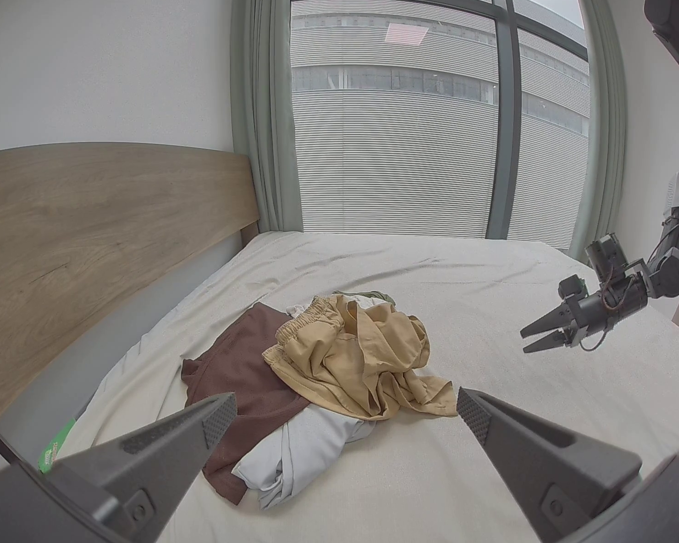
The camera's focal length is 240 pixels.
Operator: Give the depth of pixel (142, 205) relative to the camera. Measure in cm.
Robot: about 52.7 cm
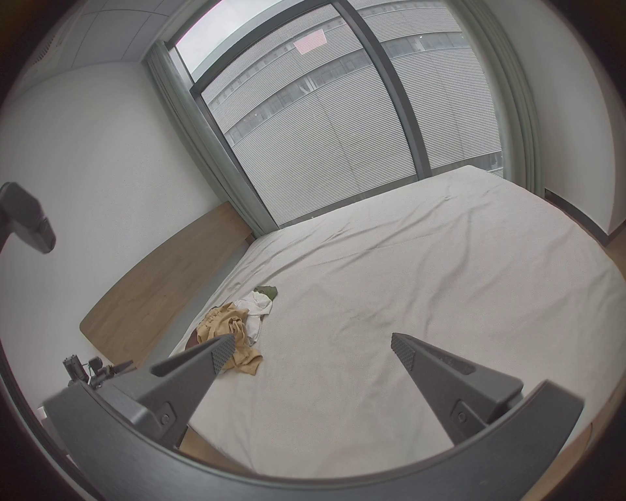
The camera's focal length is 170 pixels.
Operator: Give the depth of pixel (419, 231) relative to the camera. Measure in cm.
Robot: about 60.9 cm
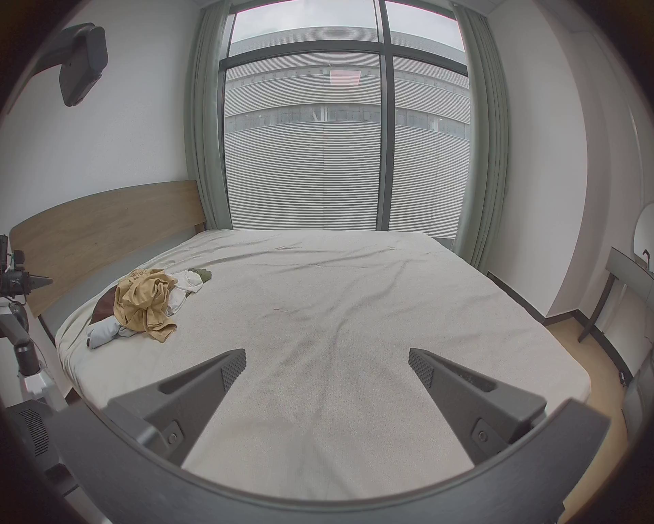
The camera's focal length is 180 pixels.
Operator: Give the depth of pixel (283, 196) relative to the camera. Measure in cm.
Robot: about 144.7 cm
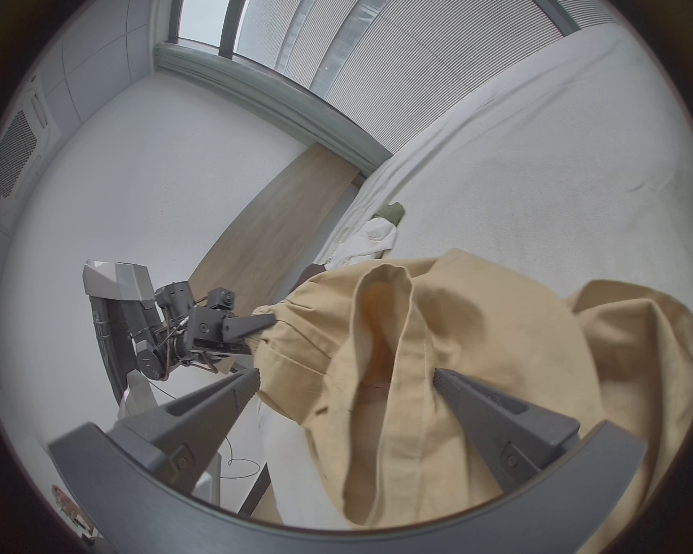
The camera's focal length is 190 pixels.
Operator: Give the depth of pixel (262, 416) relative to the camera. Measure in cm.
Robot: about 39.9 cm
